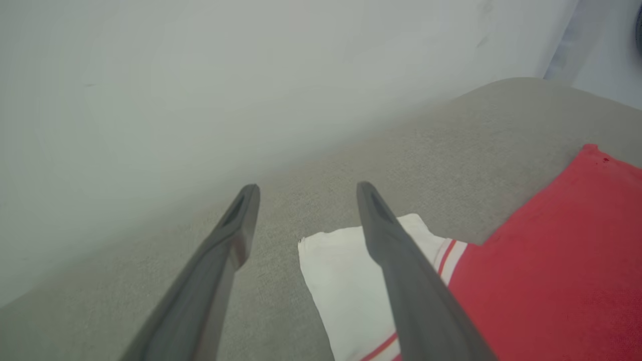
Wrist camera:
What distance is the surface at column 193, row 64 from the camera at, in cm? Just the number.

36.7

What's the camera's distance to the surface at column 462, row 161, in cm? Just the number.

34.0

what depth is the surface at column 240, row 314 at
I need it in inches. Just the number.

8.9

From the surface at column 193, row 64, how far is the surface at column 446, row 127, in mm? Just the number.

415

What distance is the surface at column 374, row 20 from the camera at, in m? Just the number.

0.466

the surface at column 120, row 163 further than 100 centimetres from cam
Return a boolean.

False

